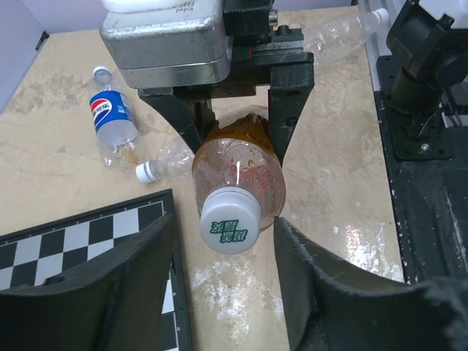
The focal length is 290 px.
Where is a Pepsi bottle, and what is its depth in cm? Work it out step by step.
Location: (118, 134)
Edge pixels: (94, 121), (131, 113)
Size in pixels = √((131 - 94)² + (121 - 113)²) = 38 px
Actual size ≈ 5.7 cm
Depth = focal length × actual size / size in pixels = 290 × 5.7 / 38 = 43.5 cm
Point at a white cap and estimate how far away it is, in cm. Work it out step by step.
Location: (231, 212)
Edge pixels: (230, 186), (230, 254)
Size in pixels = 254 - 186 = 68 px
Actual size ≈ 3.3 cm
Depth = focal length × actual size / size in pixels = 290 × 3.3 / 68 = 14.1 cm
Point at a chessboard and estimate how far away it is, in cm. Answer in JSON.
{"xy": [36, 254], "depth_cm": 38.1}
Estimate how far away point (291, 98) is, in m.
0.157
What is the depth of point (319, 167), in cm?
40.2
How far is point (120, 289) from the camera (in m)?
0.070
